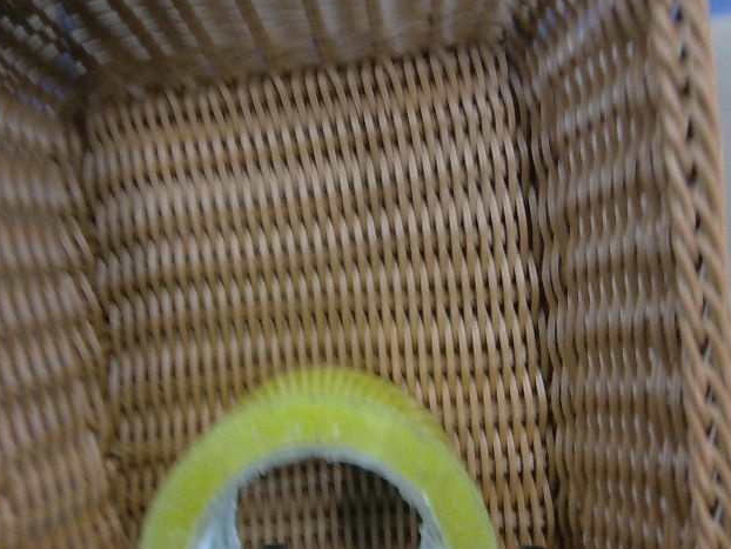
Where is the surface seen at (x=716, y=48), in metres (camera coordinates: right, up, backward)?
(0.137, 0.088, -0.212)

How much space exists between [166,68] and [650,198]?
0.174 meters

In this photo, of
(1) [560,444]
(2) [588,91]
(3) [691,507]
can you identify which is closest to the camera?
(3) [691,507]

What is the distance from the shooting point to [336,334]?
21.1cm

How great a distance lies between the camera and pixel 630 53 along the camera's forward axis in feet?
0.530

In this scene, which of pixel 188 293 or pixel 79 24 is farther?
pixel 188 293

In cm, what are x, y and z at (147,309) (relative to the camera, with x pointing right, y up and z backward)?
(-8.5, -1.4, -21.3)

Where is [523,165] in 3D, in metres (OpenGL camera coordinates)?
(0.059, 0.041, -0.206)

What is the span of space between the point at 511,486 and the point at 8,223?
20.6 cm

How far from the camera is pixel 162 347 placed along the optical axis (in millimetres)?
213

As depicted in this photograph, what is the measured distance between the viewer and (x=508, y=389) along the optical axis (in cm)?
20.9

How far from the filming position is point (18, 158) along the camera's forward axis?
19.3 cm

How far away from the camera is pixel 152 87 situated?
0.213m

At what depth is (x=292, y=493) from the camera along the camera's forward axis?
0.208 m

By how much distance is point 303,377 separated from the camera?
20.2 centimetres

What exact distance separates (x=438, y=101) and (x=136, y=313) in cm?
14.3

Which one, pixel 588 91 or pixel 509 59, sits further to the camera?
pixel 509 59

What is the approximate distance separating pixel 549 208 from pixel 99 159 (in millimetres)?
174

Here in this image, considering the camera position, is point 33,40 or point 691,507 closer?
point 691,507

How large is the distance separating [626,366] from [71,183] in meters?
0.211

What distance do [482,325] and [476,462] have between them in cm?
5.3

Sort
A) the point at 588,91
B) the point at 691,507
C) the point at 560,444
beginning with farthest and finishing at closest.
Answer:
the point at 560,444
the point at 588,91
the point at 691,507

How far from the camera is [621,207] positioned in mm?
170
